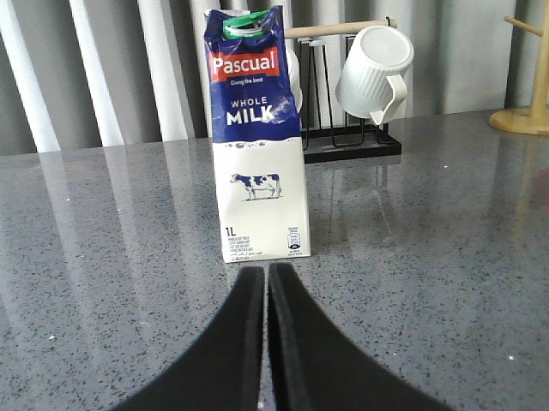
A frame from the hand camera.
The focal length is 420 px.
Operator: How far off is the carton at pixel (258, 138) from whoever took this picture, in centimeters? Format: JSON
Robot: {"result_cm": 30.7}
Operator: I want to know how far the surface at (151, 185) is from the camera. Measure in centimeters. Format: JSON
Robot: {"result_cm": 54.8}
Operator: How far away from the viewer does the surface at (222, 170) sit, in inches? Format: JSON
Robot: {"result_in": 12.5}
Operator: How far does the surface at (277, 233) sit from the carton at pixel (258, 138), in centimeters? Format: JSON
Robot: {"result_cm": 8.3}
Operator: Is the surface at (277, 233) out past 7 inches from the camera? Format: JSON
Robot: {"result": true}
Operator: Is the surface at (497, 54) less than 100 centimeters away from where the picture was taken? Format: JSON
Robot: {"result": true}
